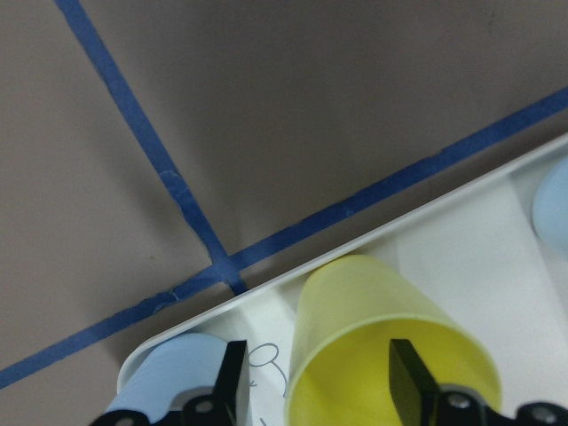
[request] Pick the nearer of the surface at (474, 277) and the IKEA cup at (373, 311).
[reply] The IKEA cup at (373, 311)
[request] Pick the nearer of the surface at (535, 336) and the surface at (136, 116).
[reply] The surface at (136, 116)
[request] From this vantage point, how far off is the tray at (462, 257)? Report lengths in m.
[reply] 0.220 meters
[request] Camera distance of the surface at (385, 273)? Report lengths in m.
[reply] 0.192 meters
